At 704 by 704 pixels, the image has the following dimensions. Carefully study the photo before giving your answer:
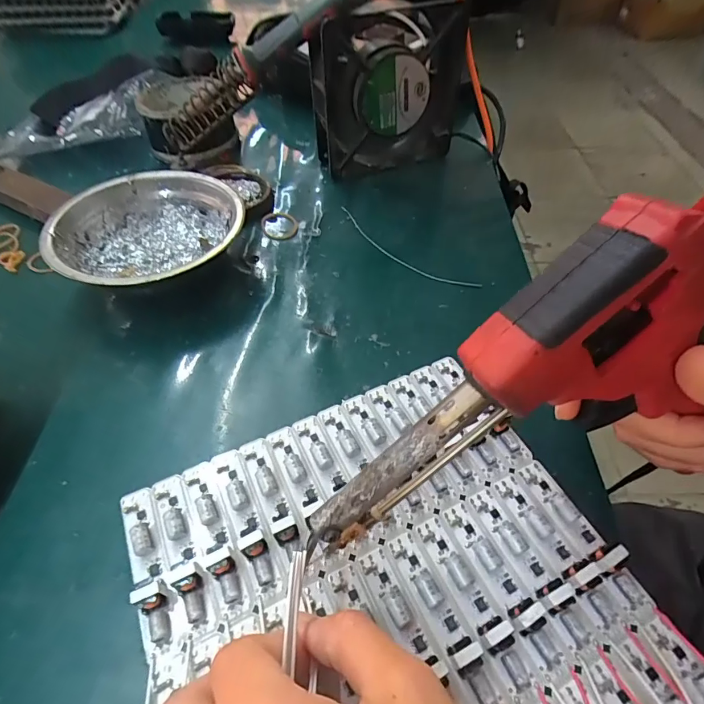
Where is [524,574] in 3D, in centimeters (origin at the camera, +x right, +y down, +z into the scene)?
(7.5, 9.7, 19.0)

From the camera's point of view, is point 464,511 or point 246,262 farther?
point 246,262

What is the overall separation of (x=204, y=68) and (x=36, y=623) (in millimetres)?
484

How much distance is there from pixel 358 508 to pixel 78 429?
168 mm

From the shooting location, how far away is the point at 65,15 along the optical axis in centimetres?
73.4

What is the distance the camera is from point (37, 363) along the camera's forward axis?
26.9cm

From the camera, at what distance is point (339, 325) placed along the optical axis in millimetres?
285

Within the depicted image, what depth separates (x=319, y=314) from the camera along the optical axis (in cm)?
29.1

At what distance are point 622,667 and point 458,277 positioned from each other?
22.3 cm

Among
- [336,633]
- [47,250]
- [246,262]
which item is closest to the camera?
[336,633]

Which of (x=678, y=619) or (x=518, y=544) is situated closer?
(x=518, y=544)

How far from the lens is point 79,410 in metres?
0.246

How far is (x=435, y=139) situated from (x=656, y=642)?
37.7 centimetres

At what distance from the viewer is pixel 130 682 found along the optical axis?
0.169 meters

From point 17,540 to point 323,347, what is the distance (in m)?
0.178

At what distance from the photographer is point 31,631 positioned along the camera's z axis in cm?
17.9

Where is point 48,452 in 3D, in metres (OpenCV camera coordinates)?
(-0.160, 0.053, 0.230)

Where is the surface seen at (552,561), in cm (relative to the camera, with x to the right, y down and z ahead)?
(8.9, 9.3, 19.3)

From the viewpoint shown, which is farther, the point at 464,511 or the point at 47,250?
the point at 47,250

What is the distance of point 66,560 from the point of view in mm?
197

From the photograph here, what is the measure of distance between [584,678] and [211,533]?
16.4cm

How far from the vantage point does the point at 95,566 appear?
0.641 feet

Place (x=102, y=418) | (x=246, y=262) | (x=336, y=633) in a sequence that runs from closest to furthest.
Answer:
(x=336, y=633) < (x=102, y=418) < (x=246, y=262)
